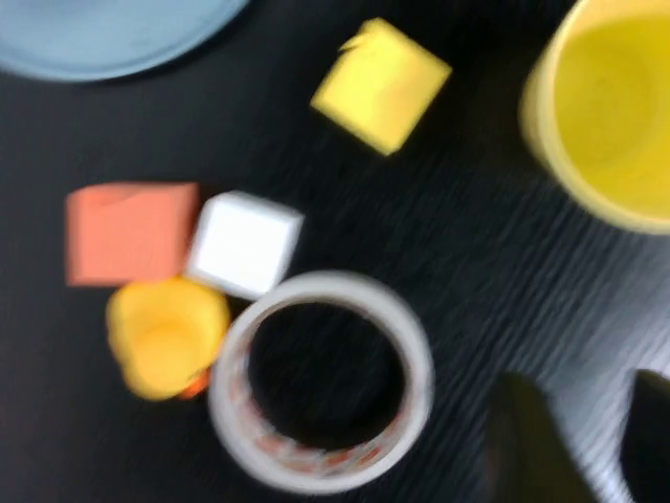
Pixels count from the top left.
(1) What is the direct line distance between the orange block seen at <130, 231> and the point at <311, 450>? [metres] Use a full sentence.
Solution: The distance from the orange block seen at <130, 231> to the point at <311, 450> is 0.129 m.
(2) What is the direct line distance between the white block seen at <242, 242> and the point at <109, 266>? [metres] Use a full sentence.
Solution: The distance from the white block seen at <242, 242> to the point at <109, 266> is 0.057 m.
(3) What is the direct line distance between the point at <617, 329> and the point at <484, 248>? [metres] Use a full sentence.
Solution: The distance from the point at <617, 329> to the point at <484, 248> is 0.068 m.
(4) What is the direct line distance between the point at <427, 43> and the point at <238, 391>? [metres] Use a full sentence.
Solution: The distance from the point at <427, 43> to the point at <238, 391> is 0.176 m.
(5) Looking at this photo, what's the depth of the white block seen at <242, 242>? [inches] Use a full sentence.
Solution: The distance between the lens and the white block seen at <242, 242> is 11.0 in.
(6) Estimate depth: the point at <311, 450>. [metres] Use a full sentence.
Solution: The camera is separated from the point at <311, 450> by 0.297 m.
